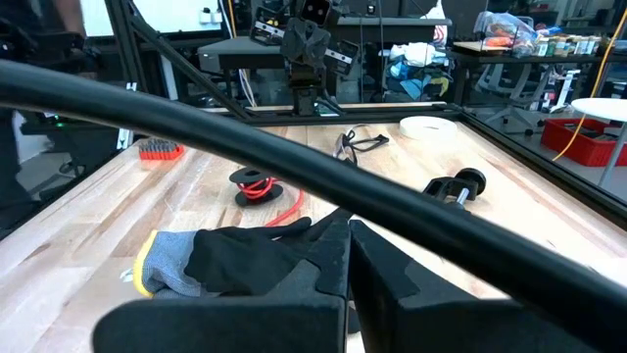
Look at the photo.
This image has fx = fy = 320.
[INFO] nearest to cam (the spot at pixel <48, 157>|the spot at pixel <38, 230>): the spot at pixel <38, 230>
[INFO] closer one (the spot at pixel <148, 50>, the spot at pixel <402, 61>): the spot at pixel <148, 50>
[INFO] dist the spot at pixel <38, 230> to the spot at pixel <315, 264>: 18.6 inches
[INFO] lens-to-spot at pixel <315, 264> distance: 2.8 inches
